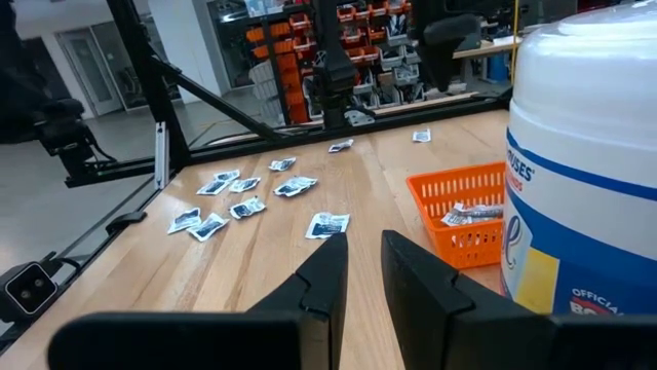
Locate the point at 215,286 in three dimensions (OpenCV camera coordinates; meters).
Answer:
(-0.122, 0.107, 0.358)

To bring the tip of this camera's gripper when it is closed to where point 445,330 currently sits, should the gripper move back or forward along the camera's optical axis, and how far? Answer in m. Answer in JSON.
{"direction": "back", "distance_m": 0.049}

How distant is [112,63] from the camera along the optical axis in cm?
463.1

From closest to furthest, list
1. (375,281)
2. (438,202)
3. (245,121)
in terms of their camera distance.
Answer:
(375,281) → (438,202) → (245,121)

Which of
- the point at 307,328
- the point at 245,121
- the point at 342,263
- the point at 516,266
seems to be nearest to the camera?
the point at 307,328

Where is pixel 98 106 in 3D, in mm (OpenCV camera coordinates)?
(-3336, -1172, 4788)

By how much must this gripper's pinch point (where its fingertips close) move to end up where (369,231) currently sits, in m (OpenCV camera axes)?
(0.039, 0.035, 0.288)

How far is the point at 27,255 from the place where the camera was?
7.413 feet

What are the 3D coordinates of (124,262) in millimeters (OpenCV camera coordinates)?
(-266, 99, 433)

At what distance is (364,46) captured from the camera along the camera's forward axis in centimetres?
230.6

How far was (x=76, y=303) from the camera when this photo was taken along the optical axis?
1.224ft

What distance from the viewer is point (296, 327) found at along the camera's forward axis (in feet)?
0.114

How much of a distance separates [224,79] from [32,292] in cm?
500.4

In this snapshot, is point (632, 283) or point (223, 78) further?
point (223, 78)

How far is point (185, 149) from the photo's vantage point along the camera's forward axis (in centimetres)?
74.8

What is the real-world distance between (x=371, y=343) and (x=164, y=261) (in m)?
0.288

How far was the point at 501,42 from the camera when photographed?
6.996ft

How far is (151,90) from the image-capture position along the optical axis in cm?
67.9

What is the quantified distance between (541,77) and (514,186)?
0.041 meters

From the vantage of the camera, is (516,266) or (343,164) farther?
(343,164)

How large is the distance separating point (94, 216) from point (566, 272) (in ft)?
10.605

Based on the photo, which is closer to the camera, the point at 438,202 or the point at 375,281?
the point at 375,281

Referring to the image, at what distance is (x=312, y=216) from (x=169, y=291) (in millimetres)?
192

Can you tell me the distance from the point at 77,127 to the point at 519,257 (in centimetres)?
90.4

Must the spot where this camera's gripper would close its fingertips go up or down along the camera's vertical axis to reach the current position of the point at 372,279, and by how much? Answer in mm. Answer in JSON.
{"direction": "down", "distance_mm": 71}

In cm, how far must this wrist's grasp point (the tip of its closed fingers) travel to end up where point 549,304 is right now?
7.5

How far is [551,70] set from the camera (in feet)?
0.319
